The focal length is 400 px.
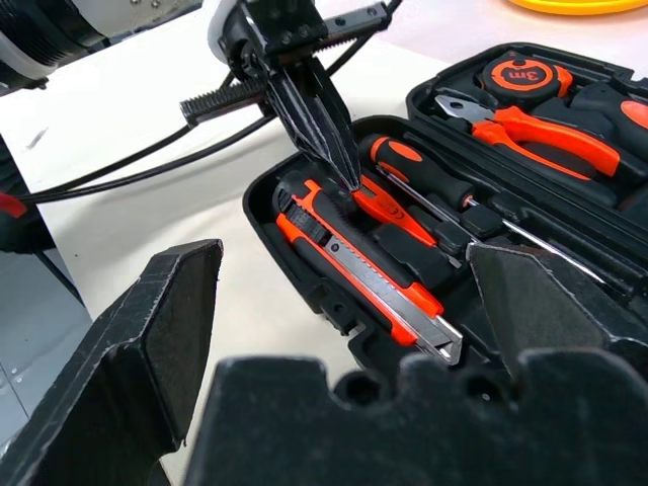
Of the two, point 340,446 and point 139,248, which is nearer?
point 340,446

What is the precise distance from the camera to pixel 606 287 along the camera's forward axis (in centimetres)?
19.9

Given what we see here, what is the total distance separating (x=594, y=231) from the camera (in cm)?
21.0

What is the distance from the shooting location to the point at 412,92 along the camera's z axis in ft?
1.036

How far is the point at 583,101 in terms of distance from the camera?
275 millimetres

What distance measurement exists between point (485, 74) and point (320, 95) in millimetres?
167

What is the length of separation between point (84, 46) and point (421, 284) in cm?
23.4

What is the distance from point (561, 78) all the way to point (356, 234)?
0.206m

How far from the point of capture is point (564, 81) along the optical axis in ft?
0.980

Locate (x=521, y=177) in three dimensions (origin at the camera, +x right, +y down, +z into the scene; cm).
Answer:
(12.1, -3.7, 24.2)

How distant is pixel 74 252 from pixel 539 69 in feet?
1.242

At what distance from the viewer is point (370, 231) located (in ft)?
0.825

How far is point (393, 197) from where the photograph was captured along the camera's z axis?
0.259 metres

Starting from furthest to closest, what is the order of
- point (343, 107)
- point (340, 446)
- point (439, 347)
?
point (343, 107) > point (439, 347) > point (340, 446)

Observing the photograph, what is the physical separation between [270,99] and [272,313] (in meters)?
0.127

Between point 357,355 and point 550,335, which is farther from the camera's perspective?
point 357,355

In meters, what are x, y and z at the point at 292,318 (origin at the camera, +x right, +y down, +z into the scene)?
(-0.016, 0.045, 0.234)

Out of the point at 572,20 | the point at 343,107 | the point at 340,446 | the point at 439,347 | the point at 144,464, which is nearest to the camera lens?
the point at 340,446

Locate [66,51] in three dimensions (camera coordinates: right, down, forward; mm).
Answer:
(-145, -107, 228)

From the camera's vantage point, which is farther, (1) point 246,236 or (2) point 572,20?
(2) point 572,20

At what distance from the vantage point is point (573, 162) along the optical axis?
0.251m

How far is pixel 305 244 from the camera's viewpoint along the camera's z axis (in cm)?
24.4

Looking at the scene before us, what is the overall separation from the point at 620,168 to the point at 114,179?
0.370 m
